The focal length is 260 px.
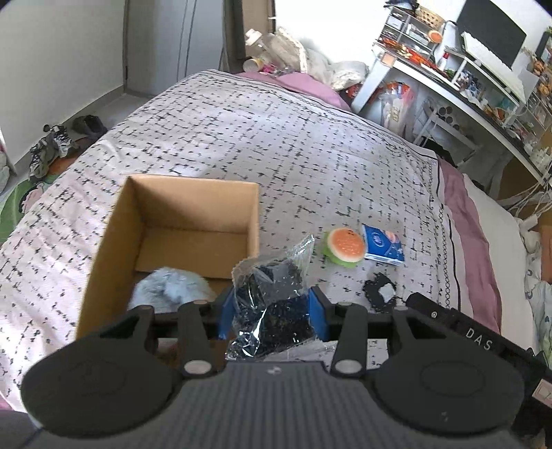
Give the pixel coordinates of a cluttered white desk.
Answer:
(449, 86)

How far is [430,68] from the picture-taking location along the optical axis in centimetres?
65.6

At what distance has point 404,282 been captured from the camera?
357 mm

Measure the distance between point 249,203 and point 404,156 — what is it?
0.496 m

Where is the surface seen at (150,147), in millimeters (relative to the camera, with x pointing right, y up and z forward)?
(-223, 150, 412)

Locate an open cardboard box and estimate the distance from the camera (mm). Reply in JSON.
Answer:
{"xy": [186, 221], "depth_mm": 312}

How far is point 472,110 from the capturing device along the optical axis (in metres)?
0.550

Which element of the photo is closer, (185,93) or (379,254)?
(379,254)

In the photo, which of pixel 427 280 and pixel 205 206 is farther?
pixel 427 280

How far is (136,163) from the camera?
389 mm

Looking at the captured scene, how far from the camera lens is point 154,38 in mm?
1034

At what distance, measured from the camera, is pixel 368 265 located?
14.04 inches

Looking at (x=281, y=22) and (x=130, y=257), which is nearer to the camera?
(x=130, y=257)

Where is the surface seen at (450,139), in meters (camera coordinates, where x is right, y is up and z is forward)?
(0.874, 0.451, 0.990)

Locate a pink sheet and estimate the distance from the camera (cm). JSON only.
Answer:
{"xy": [476, 242], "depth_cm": 44.8}

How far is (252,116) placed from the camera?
21.19 inches

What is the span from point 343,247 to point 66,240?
38.7 centimetres

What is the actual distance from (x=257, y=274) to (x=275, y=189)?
28.2cm

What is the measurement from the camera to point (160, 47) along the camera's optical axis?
1.073 m

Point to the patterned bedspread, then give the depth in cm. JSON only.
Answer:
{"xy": [276, 138], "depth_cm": 50.9}

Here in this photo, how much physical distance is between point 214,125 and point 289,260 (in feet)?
1.441
